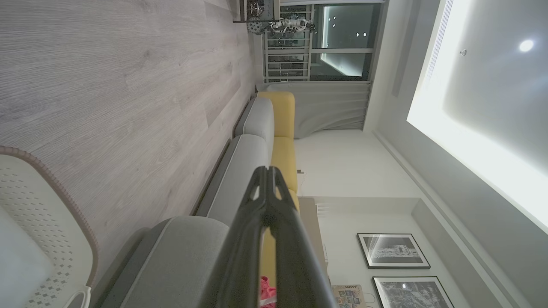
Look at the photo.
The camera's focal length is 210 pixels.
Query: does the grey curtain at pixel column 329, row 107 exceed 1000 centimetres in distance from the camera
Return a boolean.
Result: False
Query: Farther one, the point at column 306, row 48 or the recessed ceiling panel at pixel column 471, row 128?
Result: The point at column 306, row 48.
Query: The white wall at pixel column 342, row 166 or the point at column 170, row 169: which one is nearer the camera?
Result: The point at column 170, row 169.
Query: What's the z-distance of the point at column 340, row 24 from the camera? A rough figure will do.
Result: 384 centimetres.
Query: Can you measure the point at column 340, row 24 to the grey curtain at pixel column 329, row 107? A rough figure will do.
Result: 154 centimetres.
